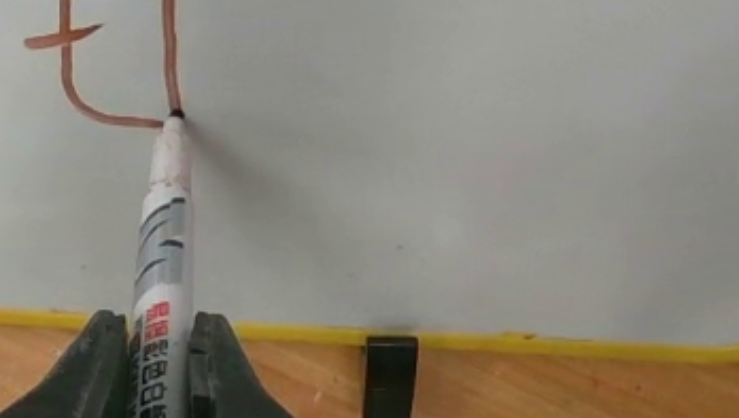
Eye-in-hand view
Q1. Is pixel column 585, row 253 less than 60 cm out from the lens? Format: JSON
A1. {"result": true}

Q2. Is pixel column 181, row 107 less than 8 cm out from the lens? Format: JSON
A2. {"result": false}

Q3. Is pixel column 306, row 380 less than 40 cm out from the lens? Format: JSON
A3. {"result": true}

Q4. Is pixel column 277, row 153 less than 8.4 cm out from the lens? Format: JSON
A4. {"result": false}

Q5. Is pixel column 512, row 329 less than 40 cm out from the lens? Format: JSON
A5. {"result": true}

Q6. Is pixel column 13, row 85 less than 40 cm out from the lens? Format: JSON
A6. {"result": true}

